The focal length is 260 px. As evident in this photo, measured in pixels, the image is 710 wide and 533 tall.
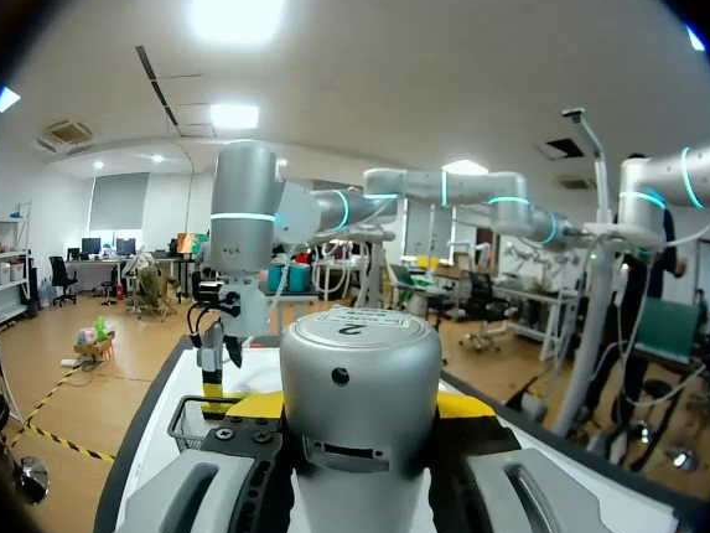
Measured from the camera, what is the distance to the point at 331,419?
0.065 meters

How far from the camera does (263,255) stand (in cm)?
35.0

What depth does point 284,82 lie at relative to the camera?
81.16 inches

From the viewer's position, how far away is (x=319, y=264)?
4.732m

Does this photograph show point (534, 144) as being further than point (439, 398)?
Yes

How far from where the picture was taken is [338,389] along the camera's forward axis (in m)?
0.064

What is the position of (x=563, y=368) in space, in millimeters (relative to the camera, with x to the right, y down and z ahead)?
(2279, 1093, 2042)

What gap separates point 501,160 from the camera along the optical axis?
330.8 cm

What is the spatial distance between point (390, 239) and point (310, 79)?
1.756 meters

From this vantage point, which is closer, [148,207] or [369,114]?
[369,114]

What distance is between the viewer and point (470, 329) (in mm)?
3584

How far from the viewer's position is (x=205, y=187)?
13.899 ft

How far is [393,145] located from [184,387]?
390.6 centimetres

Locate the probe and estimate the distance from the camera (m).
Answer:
(359, 396), 0.063 m

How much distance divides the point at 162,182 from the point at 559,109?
6116mm

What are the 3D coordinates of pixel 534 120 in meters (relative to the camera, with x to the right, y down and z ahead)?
(1.892, -1.609, 2.004)

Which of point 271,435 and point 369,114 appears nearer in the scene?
point 271,435

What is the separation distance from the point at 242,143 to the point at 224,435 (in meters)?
0.358
